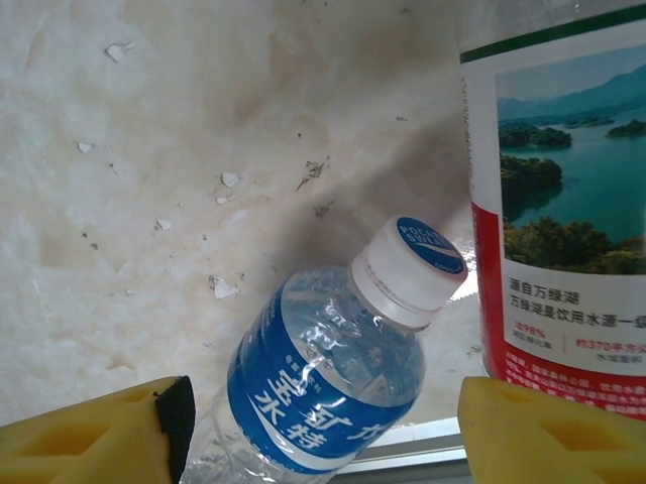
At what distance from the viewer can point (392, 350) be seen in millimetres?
126

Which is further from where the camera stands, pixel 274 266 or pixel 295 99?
pixel 274 266

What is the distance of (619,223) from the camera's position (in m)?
0.074

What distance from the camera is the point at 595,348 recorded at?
8.4 cm

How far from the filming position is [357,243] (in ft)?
0.540

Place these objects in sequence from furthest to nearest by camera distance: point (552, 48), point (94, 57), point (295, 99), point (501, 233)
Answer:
point (94, 57)
point (295, 99)
point (501, 233)
point (552, 48)

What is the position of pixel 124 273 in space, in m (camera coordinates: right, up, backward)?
(-0.110, -0.015, -0.219)

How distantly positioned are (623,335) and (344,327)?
0.071 metres

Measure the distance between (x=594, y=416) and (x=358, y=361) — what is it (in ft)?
0.208

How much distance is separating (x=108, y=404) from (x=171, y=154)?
0.129m

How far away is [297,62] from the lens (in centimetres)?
14.5

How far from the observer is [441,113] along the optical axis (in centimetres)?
13.5

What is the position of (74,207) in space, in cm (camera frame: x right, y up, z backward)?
(-13.5, 2.1, -21.3)

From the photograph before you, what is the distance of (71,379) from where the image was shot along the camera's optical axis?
280mm

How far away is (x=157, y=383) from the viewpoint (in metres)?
0.084

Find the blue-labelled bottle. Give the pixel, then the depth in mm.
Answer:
(312, 383), 118 mm

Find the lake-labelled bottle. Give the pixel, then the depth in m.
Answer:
[566, 223], 0.079 m

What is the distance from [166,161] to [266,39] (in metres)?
0.073

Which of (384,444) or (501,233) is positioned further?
(384,444)
